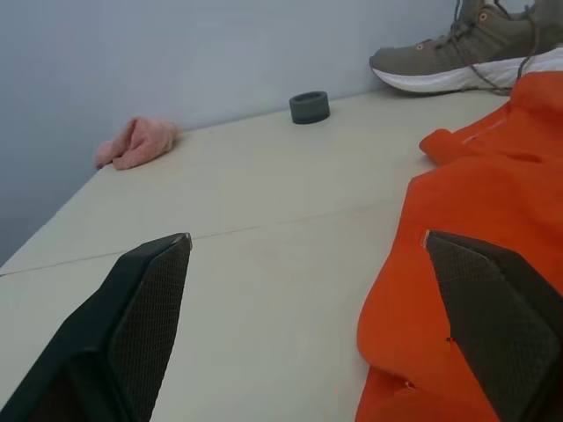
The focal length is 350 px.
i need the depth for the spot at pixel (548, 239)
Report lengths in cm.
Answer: Approximately 21.1cm.
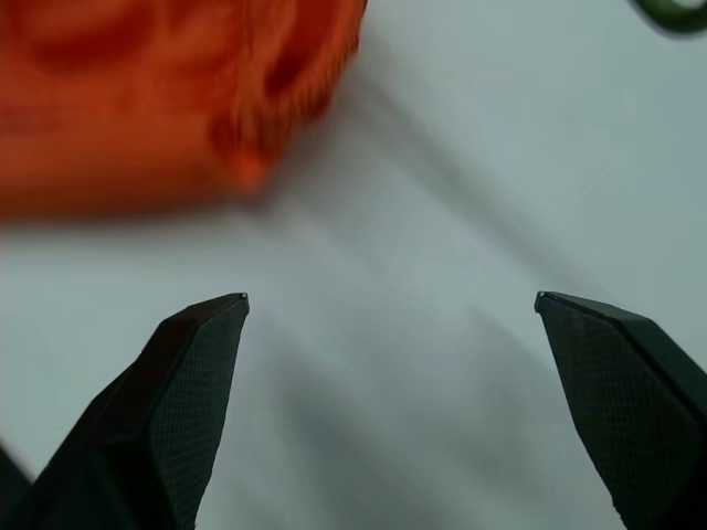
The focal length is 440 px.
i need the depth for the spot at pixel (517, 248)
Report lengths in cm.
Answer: Approximately 15.3cm.
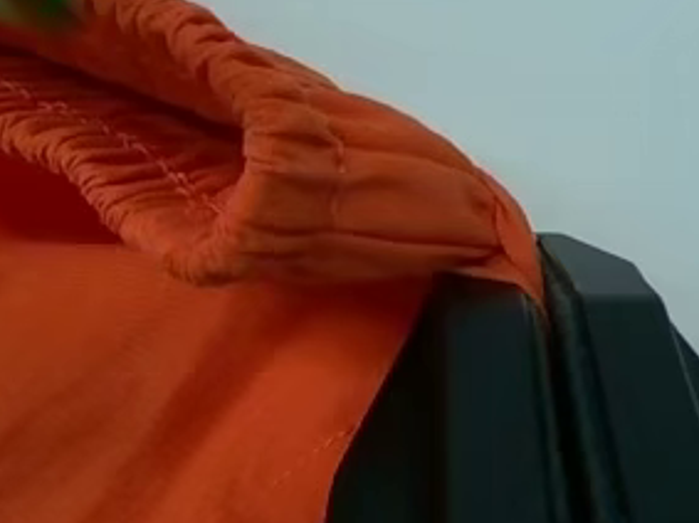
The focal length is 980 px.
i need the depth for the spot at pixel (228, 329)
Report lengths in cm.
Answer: Approximately 10.8cm.
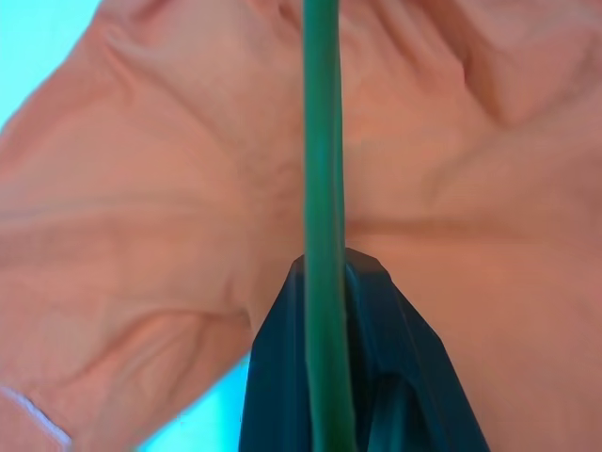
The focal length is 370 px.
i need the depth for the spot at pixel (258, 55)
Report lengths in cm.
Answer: Approximately 21.3cm.
